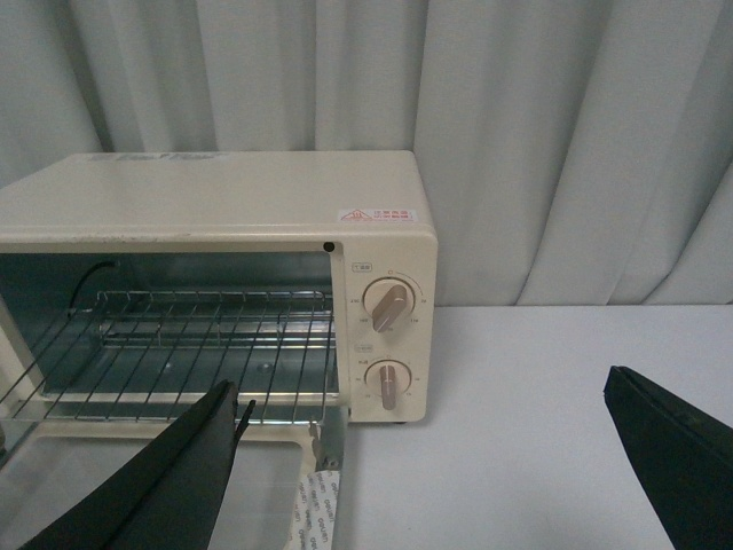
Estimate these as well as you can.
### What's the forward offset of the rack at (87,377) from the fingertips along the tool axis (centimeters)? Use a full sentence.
For the fingertips to be even with the rack at (87,377), the arm must advance 24.3 centimeters.

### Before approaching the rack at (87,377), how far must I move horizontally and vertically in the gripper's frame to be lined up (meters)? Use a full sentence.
In the gripper frame, pointing the fingers straight at the rack at (87,377) calls for a shift of 0.270 meters to the left and 0.220 meters down.

